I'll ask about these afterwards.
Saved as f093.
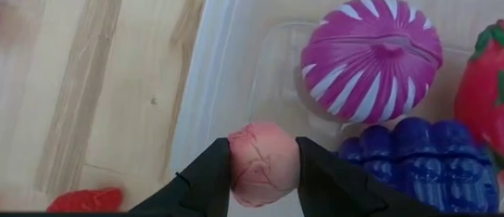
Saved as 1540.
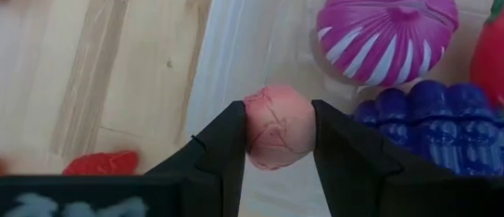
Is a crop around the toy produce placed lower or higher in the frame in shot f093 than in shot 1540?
Lower
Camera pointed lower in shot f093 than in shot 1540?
No
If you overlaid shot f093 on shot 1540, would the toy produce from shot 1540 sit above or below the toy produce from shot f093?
Above
